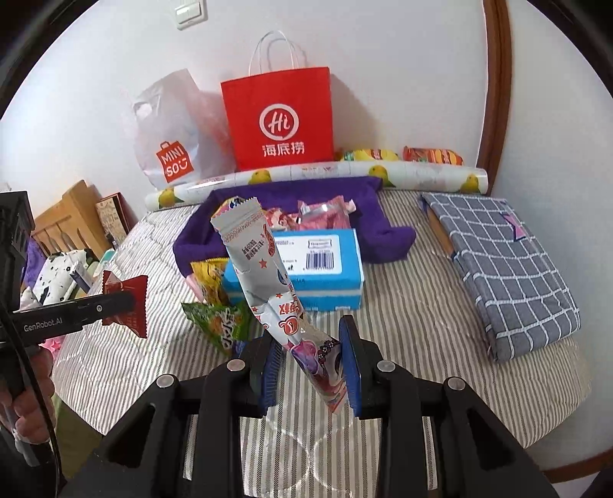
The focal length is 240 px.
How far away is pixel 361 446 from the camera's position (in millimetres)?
164

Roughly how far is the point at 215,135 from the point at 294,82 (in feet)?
0.742

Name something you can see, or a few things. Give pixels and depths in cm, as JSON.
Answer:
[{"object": "grey checked cloth", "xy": [505, 268], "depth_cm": 26.6}, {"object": "green packet", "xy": [222, 324], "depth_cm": 23.2}]

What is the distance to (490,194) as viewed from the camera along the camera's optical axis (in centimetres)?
56.9

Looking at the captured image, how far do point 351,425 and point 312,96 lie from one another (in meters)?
0.533

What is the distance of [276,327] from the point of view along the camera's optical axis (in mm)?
94

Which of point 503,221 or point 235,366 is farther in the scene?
point 503,221

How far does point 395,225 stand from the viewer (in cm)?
40.0

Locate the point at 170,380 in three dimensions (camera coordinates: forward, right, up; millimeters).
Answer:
(61, -47, -40)

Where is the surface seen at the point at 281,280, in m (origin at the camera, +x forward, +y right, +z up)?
(0.097, -0.012, -0.008)

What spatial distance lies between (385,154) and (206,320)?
1.760 feet

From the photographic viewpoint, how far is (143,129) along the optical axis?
38.0 centimetres

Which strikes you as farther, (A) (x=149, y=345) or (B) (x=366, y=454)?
(A) (x=149, y=345)

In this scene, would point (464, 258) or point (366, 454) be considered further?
point (464, 258)

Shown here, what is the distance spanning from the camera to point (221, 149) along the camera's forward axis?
1.609 feet

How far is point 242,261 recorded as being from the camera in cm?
8.6

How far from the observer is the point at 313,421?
0.612ft

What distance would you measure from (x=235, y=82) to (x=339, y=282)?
0.449 m
